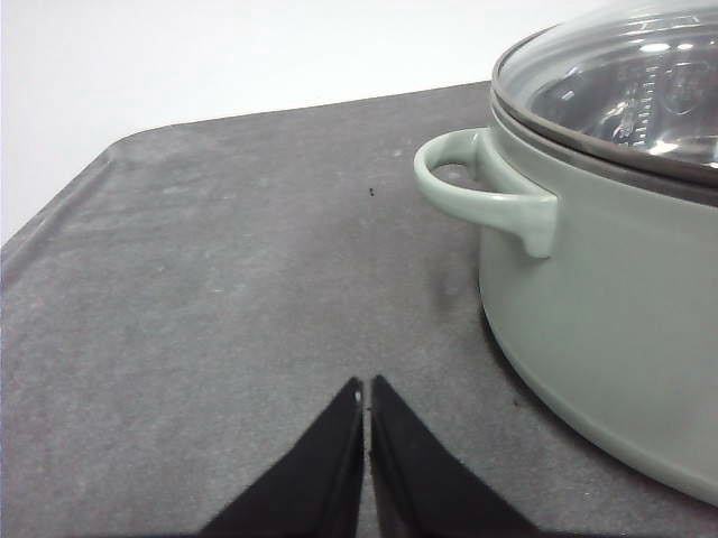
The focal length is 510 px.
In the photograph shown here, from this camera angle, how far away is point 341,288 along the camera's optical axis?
0.361 meters

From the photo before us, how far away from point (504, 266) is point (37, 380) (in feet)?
0.974

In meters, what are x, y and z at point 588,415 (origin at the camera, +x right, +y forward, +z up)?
(0.086, 0.205, -0.059)

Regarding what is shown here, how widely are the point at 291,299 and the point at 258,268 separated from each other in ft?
0.178

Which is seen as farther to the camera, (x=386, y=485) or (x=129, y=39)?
(x=129, y=39)

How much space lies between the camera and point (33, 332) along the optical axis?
36.7 centimetres

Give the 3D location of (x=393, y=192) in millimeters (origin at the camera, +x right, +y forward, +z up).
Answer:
(18, 475, 71)

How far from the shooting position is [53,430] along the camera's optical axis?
0.287 m

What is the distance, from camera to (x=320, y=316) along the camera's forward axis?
33.9cm

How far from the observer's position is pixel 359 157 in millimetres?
555

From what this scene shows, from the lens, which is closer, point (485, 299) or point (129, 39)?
point (485, 299)

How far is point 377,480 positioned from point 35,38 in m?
0.808

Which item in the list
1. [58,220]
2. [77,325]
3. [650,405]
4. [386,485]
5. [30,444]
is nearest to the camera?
[386,485]

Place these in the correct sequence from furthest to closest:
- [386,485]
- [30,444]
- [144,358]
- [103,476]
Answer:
1. [144,358]
2. [30,444]
3. [103,476]
4. [386,485]

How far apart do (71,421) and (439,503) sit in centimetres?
28.7

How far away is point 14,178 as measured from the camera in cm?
77.1

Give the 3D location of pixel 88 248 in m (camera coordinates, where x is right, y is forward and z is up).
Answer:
(-0.258, 0.463, 0.018)

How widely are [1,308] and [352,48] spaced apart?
51.4cm

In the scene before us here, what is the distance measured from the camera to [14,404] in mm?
309

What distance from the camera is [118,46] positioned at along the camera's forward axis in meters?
0.687

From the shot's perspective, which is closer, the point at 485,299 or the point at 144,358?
the point at 485,299

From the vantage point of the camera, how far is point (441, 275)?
1.172 feet

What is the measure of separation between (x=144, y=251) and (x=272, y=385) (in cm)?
22.3
